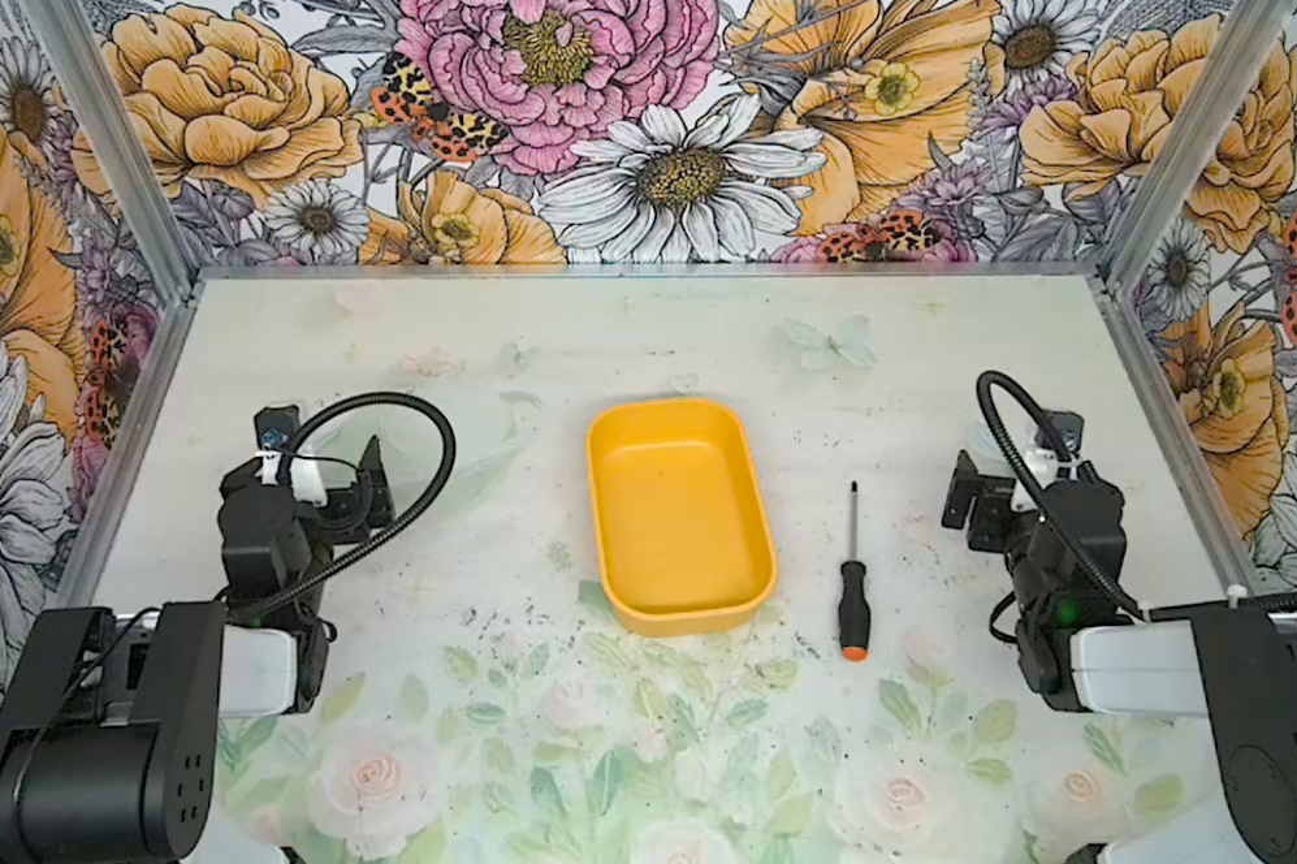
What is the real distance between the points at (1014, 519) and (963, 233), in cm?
51.3
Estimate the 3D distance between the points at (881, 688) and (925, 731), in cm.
5.1
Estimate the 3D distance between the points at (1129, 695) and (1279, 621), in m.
0.149
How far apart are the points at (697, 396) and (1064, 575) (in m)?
0.477
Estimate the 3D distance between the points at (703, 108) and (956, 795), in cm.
72.6
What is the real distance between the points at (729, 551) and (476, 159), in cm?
53.4
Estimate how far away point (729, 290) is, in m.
1.234
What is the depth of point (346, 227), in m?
1.233
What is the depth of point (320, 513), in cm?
83.3
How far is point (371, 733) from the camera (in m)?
0.880
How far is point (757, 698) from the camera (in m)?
0.897
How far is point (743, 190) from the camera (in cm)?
118.9
